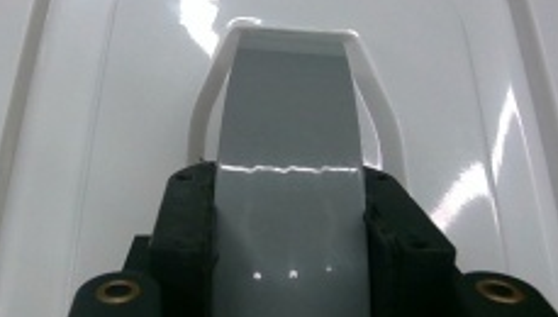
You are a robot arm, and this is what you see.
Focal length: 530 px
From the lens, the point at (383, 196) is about 8.9 cm away.
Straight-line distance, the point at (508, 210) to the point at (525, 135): 2.4 cm.
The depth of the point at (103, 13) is 14.2 cm.
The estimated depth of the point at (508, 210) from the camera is 13.0 cm.
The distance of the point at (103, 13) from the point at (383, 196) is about 9.6 cm.
